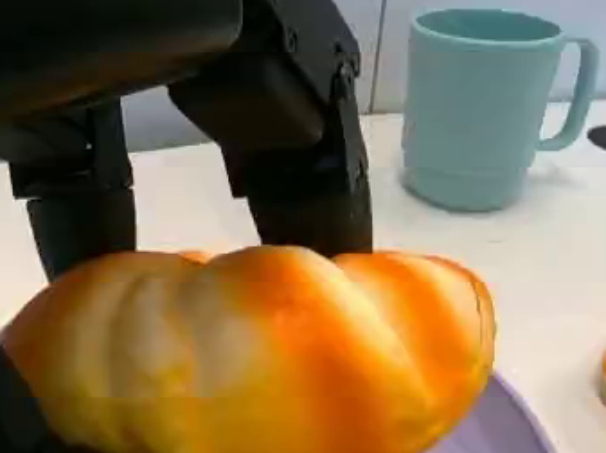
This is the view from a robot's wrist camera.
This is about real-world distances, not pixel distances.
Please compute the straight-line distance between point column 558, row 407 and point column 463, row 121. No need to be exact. ~15 cm
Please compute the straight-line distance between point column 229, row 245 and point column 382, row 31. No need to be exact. ~20 cm
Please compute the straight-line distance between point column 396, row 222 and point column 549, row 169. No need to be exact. ~11 cm
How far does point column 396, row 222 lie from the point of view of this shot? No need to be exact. ~37 cm
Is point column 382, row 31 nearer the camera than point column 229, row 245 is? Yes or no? no
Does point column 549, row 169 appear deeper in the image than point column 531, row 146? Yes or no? yes
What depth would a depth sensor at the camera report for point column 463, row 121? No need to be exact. ~35 cm
